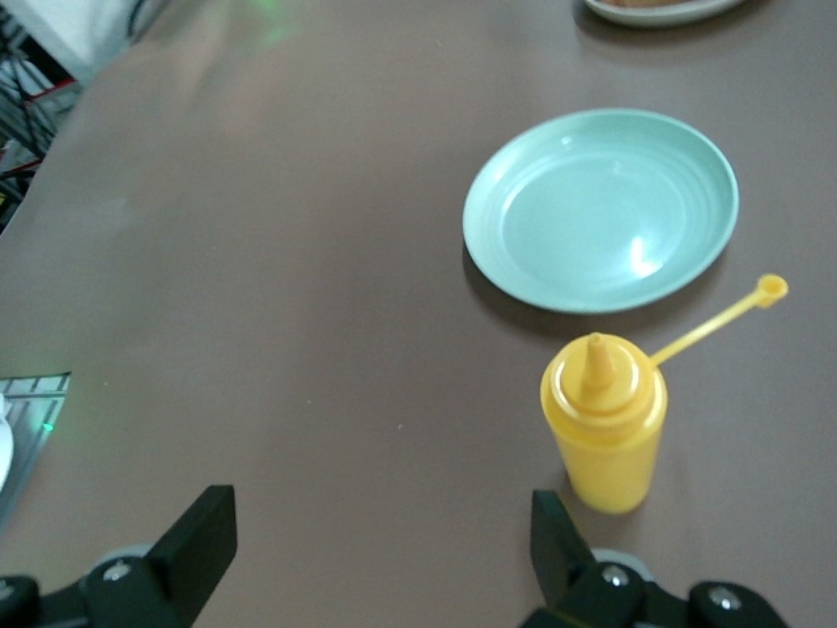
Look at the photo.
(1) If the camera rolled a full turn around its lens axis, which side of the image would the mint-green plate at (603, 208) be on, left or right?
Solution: right
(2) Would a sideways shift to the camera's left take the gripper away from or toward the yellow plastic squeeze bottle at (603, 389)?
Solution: away from
